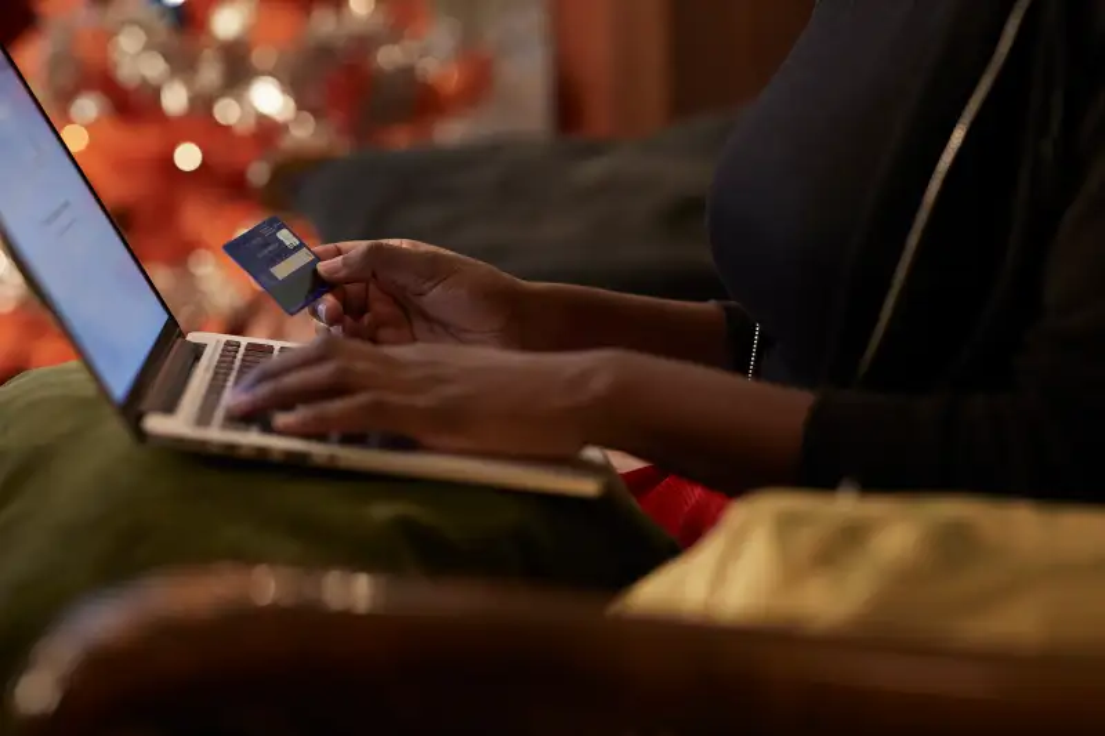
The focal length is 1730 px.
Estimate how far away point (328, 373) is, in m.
1.043
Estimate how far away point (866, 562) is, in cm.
85.9
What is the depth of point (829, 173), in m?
1.099
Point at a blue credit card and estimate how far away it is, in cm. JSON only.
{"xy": [279, 264], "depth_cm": 126.4}
